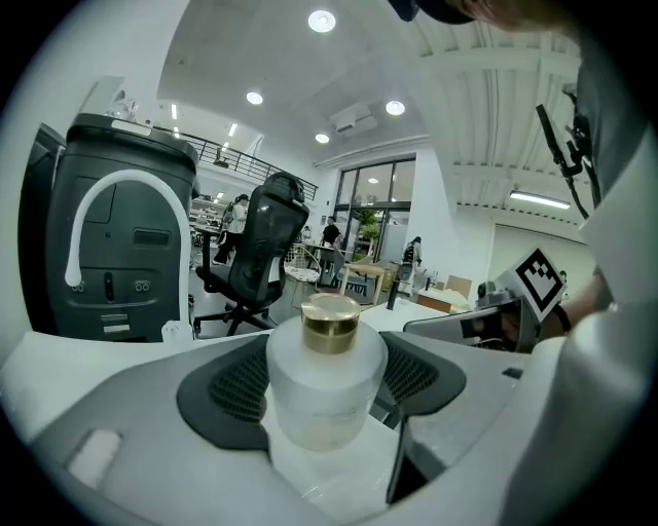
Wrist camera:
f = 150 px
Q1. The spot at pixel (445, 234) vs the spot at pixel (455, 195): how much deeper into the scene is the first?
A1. 1.01 m

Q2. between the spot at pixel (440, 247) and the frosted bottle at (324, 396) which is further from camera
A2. the spot at pixel (440, 247)

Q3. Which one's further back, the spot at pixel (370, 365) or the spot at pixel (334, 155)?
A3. the spot at pixel (334, 155)

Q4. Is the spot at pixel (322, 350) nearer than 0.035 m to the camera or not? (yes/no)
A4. no

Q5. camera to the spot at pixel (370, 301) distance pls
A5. 1.17 m

